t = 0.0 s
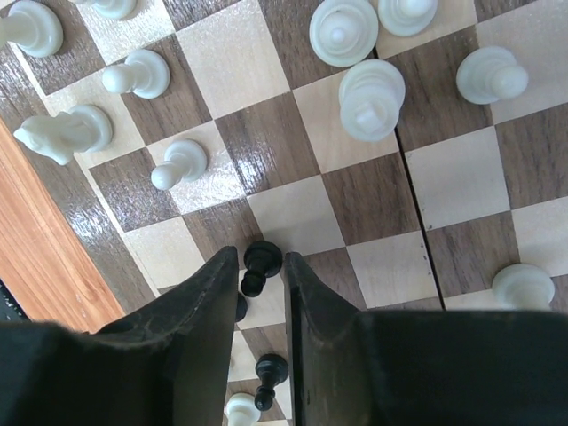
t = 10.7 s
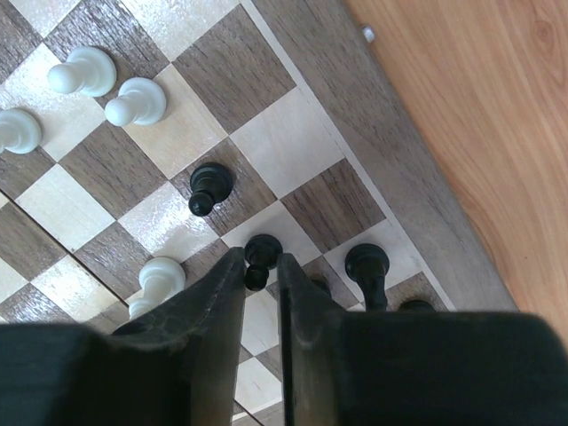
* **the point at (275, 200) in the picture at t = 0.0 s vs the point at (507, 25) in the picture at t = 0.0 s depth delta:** 0.036 metres
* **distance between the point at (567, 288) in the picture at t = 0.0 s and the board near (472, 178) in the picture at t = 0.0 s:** 0.057 metres
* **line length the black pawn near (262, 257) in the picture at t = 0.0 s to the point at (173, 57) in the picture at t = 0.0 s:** 0.079 metres
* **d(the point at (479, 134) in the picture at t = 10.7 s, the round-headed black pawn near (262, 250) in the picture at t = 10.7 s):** 0.101 metres
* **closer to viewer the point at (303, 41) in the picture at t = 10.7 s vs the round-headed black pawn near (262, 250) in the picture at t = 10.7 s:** the point at (303, 41) in the picture at t = 10.7 s
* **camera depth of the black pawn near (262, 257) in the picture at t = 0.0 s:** 0.149 metres
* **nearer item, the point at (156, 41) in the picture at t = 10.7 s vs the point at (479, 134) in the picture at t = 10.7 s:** the point at (156, 41) in the picture at t = 10.7 s
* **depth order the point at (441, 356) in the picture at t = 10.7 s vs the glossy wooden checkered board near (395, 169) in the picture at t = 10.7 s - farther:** the glossy wooden checkered board near (395, 169) in the picture at t = 10.7 s
